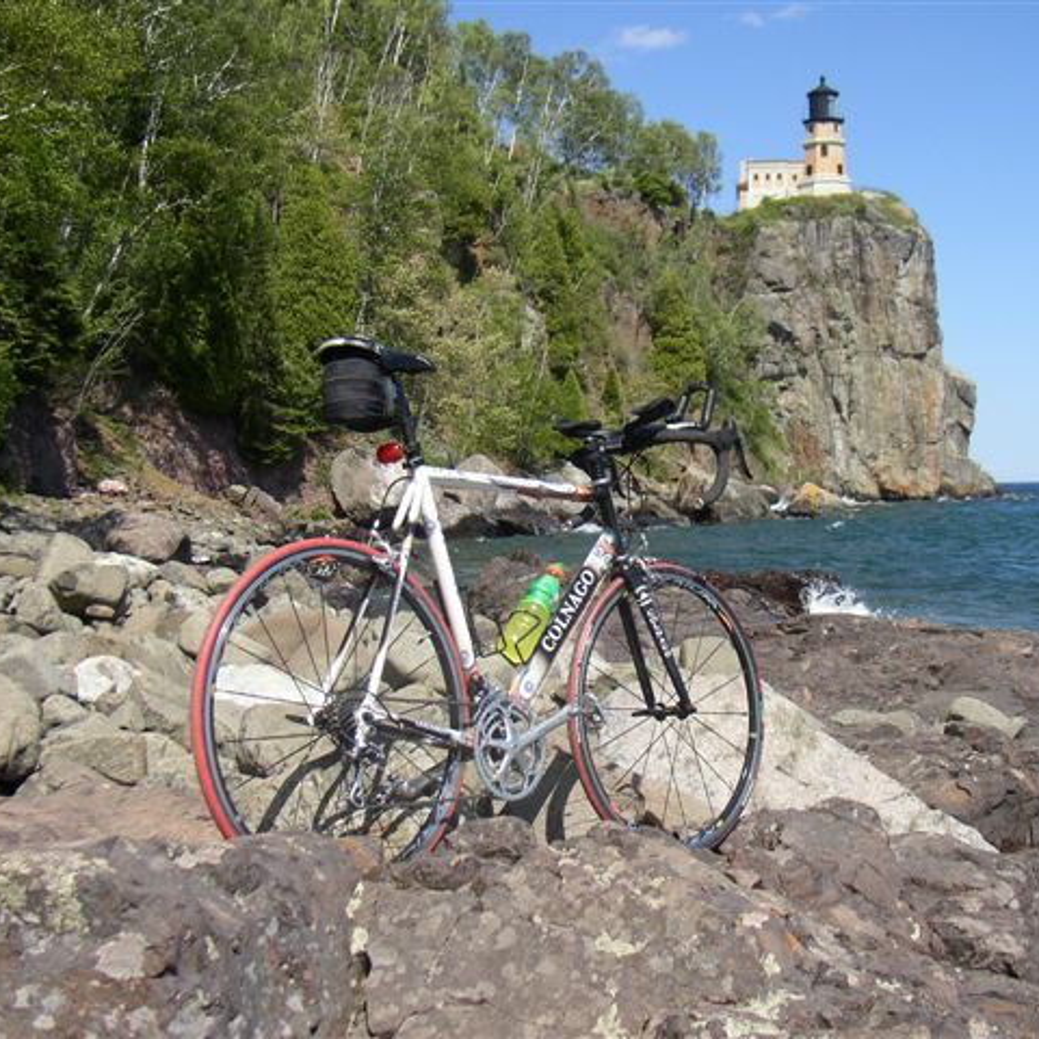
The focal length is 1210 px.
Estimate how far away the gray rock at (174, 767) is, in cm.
504.3
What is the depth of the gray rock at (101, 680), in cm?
632.8
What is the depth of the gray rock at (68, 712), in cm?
557.4
